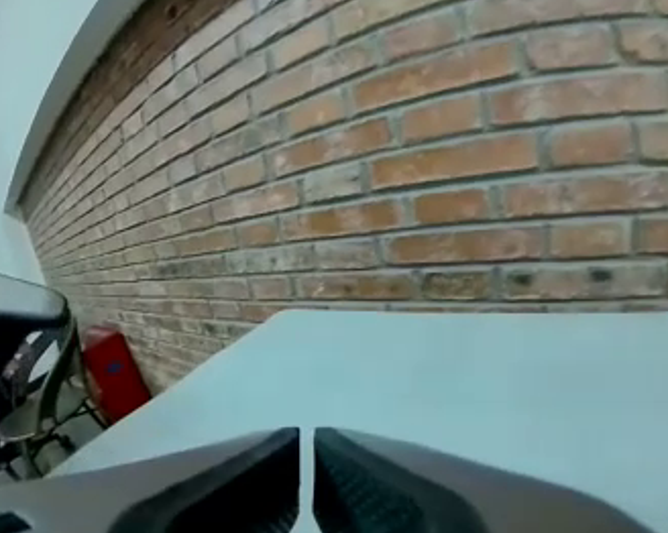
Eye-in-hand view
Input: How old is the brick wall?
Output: I can't tell the wall's age from a photo.
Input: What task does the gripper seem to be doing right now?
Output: No clear task is visible; the gripper is just facing an empty white surface with nothing in its jaws.
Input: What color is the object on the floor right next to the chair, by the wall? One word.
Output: Red
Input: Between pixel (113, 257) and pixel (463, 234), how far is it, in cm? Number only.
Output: 113.9
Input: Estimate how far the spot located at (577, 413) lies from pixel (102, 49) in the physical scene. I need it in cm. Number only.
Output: 112.4
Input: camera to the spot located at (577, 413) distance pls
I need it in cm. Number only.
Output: 17.2
